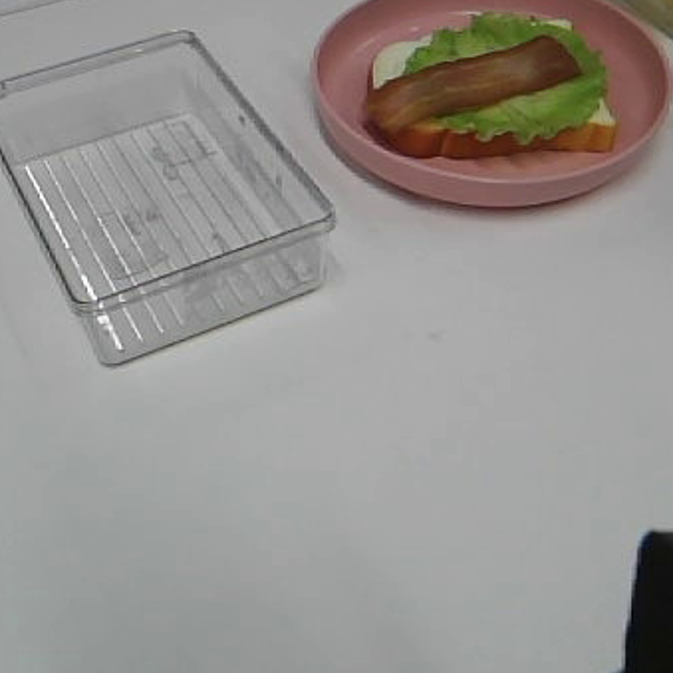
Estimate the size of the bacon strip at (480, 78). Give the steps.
Actual size ≈ 11.9 cm
Edge pixels: (368, 111), (569, 53)
Size in the image = √((569 - 368)² + (111 - 53)²) = 209 px
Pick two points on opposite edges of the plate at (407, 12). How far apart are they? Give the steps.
Actual size ≈ 20.4 cm
Edge pixels: (314, 90), (672, 90)
Size in the image = 672 - 314 = 358 px
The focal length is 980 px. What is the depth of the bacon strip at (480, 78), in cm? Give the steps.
Depth = focal length × actual size / size in the image = 980 × 11.9 / 209 = 55.8 cm
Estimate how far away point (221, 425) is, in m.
0.446
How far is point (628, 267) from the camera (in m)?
0.505
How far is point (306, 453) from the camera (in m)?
0.434
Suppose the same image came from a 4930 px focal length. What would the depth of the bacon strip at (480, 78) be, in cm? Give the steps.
Depth = focal length × actual size / size in the image = 4930 × 11.9 / 209 = 280.7 cm
